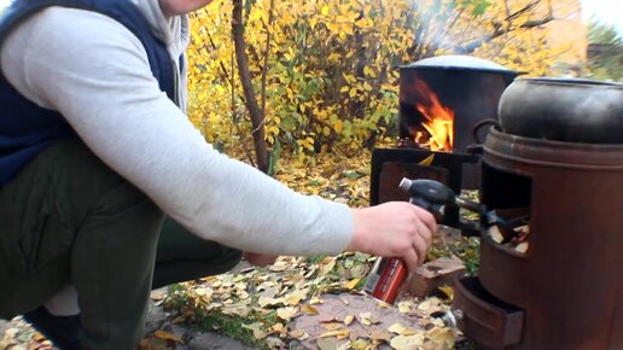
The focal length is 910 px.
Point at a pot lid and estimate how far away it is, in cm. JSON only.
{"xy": [459, 64], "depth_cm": 283.8}
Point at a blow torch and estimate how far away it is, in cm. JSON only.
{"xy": [431, 203], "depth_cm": 160.8}
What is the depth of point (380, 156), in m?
2.45
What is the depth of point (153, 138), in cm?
133.9
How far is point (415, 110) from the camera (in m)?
2.99
